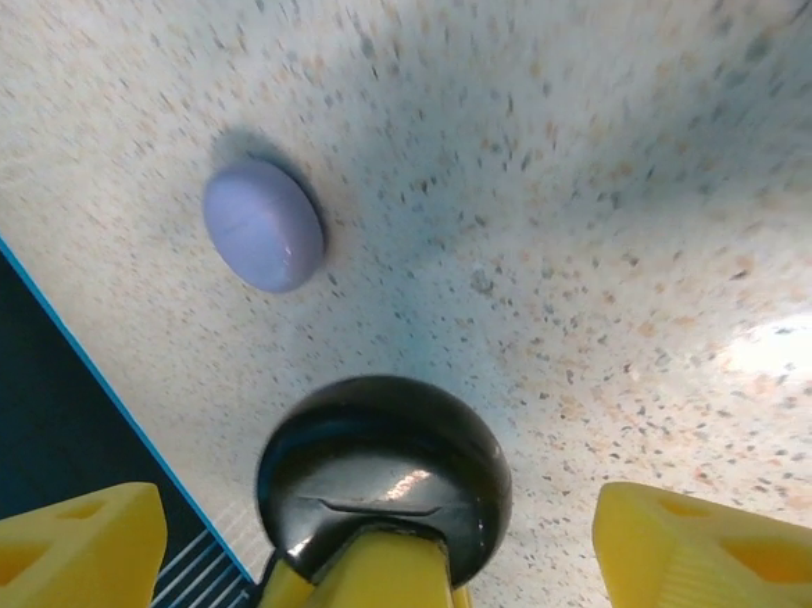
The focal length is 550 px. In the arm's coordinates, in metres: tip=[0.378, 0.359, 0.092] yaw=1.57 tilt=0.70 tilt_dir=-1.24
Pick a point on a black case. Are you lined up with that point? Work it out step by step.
Black case: at (382, 476)
Going straight down, the gripper lands at: (380, 506)
Error right in the picture ≈ -0.001 m
Error up in the picture ≈ 0.006 m
Picture right, in the arm's axes = (cos(yaw), sin(yaw)) = (cos(1.57), sin(1.57)) = (0.001, 1.000)
Picture up, in the arm's axes = (-sin(yaw), cos(yaw)) = (-1.000, 0.001)
Move = error right · picture right + error up · picture up = -0.001 · (0.001, 1.000) + 0.006 · (-1.000, 0.001) = (-0.006, -0.001) m
Goal = tip + move = (0.378, 0.359) + (-0.006, -0.001) = (0.372, 0.358) m
Length of the move = √((-0.006)² + (-0.001)²) = 0.006 m
Lined up (within 0.02 m)? 0.006 < 0.02, so yes
